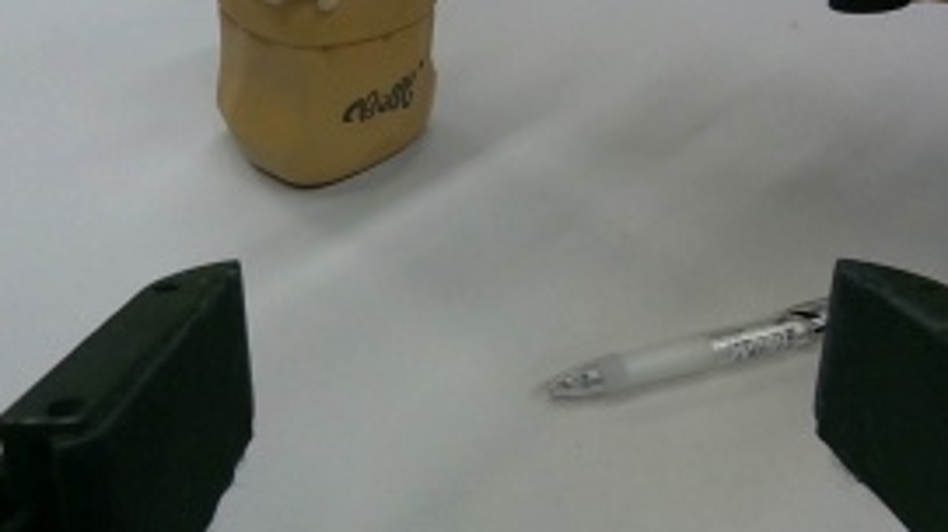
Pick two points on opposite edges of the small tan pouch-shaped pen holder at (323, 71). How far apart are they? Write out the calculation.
Real size: about 7.4 cm
Opposite edges: (222, 50), (431, 58)
Size in the image = sqrt((431 - 222)^2 + (58 - 50)^2) = 209 px
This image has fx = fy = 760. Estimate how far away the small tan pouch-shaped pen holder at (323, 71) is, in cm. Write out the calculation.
Depth = focal length * real size / size in the image = 760 * 7.4 / 209 = 26.9 cm
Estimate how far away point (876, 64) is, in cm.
39.4
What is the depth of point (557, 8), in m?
0.41
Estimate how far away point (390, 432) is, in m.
0.22
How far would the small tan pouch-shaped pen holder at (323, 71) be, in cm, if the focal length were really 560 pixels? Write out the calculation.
Depth = focal length * real size / size in the image = 560 * 7.4 / 209 = 19.8 cm
